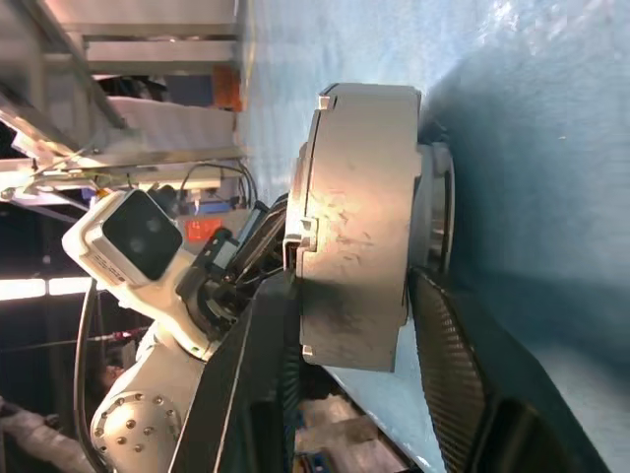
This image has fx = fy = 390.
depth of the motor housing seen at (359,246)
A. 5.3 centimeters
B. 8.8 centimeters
B. 8.8 centimeters
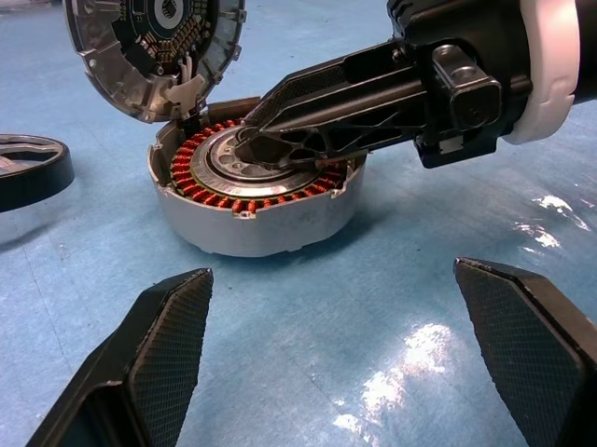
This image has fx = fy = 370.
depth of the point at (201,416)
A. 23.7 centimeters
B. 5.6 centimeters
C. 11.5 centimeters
C. 11.5 centimeters
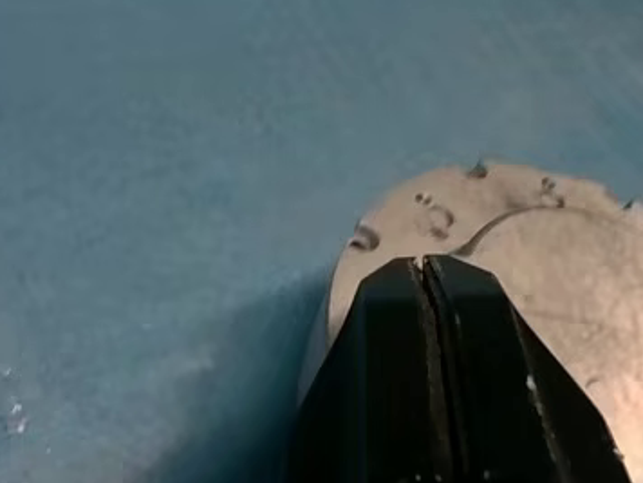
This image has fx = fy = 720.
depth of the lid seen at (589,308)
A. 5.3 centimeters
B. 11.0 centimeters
B. 11.0 centimeters
